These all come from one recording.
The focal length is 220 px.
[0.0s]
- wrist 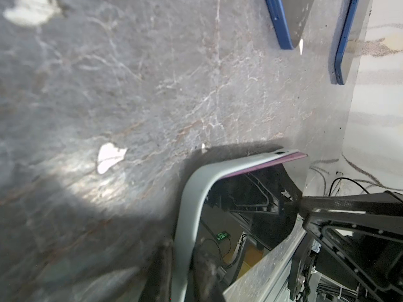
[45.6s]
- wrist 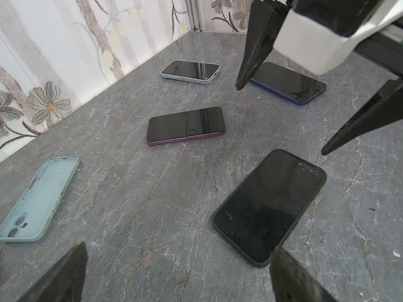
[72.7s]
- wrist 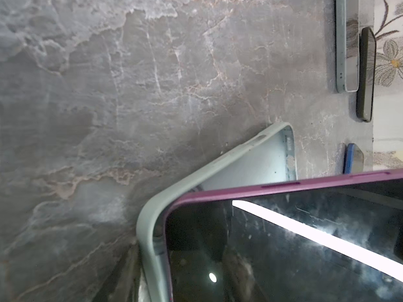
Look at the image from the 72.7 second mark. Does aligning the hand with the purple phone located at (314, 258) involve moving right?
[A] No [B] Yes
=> B
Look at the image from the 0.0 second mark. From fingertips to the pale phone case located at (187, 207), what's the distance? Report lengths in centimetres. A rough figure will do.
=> 2 cm
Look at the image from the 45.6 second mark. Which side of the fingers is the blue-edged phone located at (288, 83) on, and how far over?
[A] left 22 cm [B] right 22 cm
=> B
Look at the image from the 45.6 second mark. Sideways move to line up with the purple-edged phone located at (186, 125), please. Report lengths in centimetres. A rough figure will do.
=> Right 2 cm
